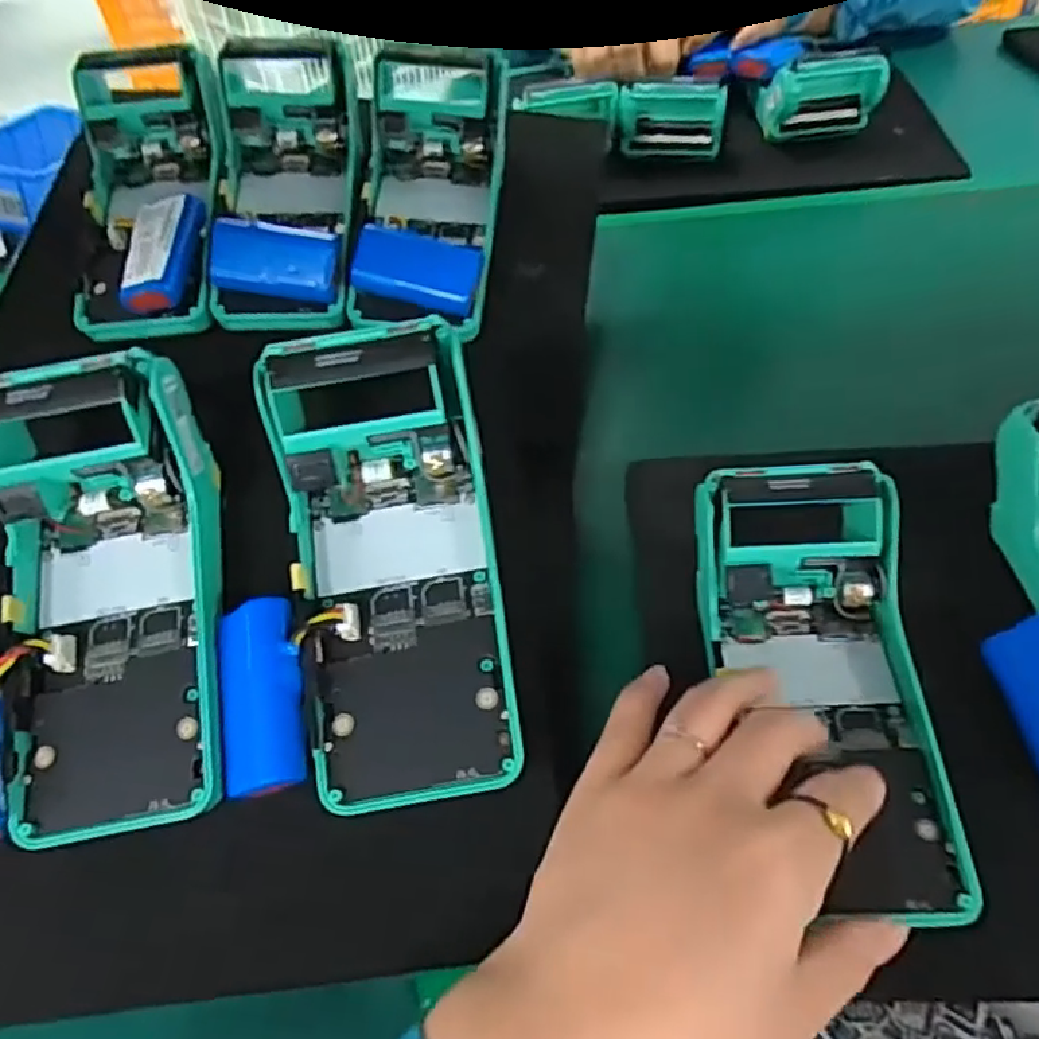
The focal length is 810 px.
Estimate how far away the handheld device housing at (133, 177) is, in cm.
46.7
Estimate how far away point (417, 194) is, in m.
0.42
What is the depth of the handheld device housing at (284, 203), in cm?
46.7
